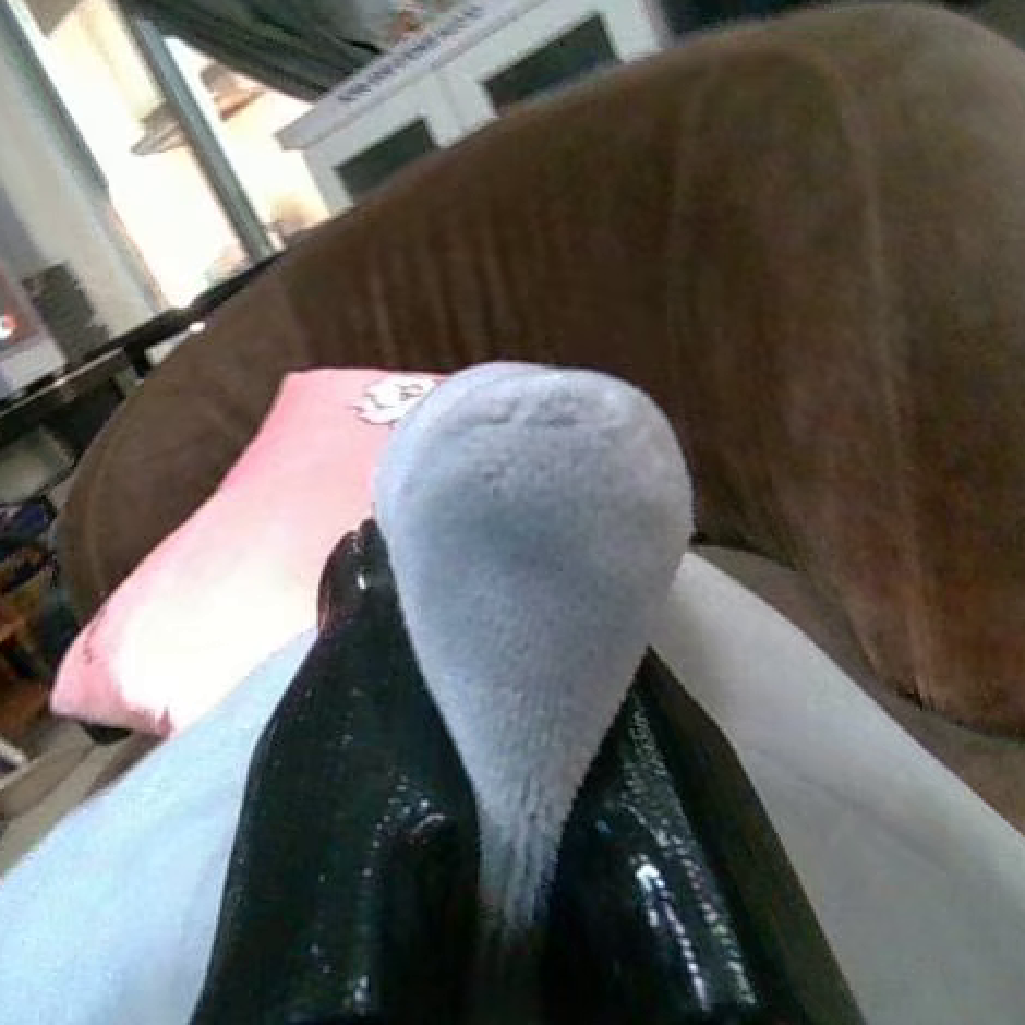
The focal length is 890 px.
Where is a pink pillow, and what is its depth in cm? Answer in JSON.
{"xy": [221, 594], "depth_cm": 61.2}
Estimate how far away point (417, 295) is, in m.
0.83
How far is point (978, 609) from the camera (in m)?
0.38
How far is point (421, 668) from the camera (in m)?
0.06
